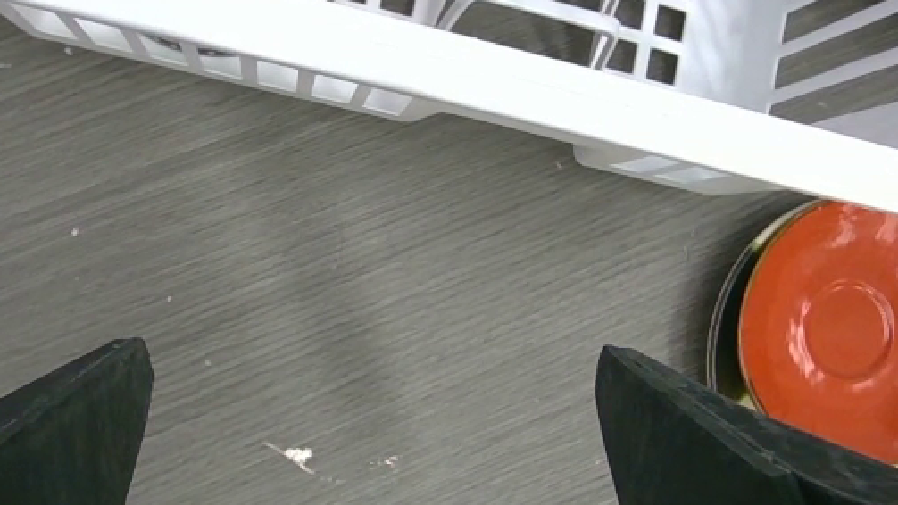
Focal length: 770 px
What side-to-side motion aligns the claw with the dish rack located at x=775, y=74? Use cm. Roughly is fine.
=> right: 17
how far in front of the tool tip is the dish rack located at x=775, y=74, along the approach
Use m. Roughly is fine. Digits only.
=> 0.19
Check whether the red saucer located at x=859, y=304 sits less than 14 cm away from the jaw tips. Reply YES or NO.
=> NO
